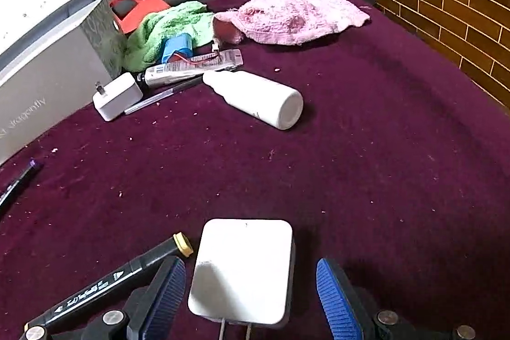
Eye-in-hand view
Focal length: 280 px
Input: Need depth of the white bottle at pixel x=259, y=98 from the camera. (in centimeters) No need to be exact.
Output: approximately 19 centimeters
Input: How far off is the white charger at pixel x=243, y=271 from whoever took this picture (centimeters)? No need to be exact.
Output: approximately 13 centimeters
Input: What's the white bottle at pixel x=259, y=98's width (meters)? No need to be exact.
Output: approximately 0.03 meters
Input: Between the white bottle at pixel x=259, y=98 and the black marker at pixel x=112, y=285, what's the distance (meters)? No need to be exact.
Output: approximately 0.16 meters
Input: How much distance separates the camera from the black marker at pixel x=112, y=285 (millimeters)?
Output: approximately 146 millimeters
